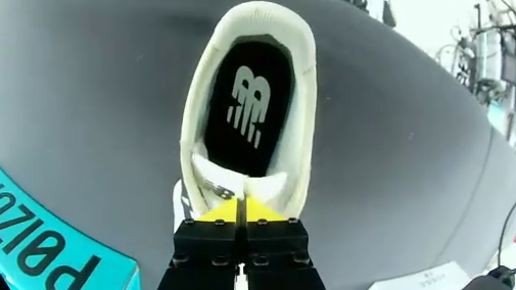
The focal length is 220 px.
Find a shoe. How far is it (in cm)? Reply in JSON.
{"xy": [244, 106], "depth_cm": 16.5}
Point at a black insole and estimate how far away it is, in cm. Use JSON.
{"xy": [253, 85], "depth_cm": 16.3}
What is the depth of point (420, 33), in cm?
91.3
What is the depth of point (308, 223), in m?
0.225
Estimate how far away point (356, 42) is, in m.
0.198
